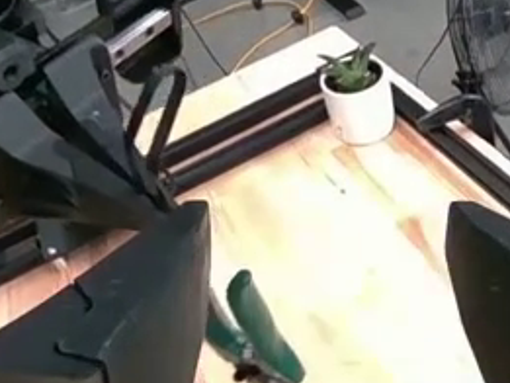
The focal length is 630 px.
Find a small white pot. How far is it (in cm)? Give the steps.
Location: (360, 112)
Endpoints: (329, 113), (391, 94)
Apparent span = sqrt((391 - 329)^2 + (113 - 94)^2) = 65 px
Real span: about 7.2 cm
Depth = focal length * real span / apparent span = 630 * 7.2 / 65 = 69.8 cm
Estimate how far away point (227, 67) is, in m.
2.501
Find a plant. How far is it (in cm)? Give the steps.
Location: (352, 75)
Endpoints: (326, 77), (373, 65)
Apparent span = sqrt((373 - 326)^2 + (77 - 65)^2) = 49 px
Real span: about 5.4 cm
Depth = focal length * real span / apparent span = 630 * 5.4 / 49 = 69.4 cm
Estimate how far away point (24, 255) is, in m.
0.699
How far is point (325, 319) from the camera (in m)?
0.562
